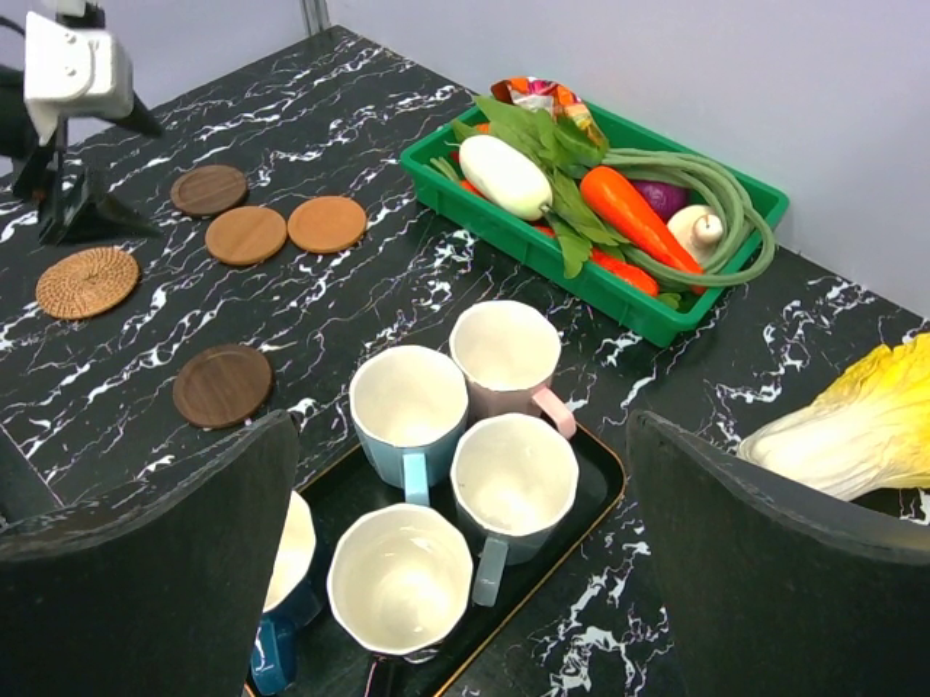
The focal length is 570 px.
**Question:** Measured directly from the gripper's fingertips, is the pink cup at (x=504, y=347) at most 70 centimetres away? Yes or no?
**Answer:** yes

**Question:** Which way — left or right — should the gripper slide to avoid the light blue cup at (x=409, y=392)?
**Answer:** right

**Question:** With respect to the gripper's fingertips, which is closer: the yellow cabbage or the black tray at (x=346, y=490)?
**Answer:** black tray

**Question:** What vertical direction in the picture is the dark wood coaster at (x=224, y=384) from the black tray at (x=346, y=490), up or down?
**Answer:** up

**Question:** In the wrist camera image, does the dark wood coaster at (x=224, y=384) need to be moved right or left to be at the pink cup at (x=504, y=347)?
**Answer:** right

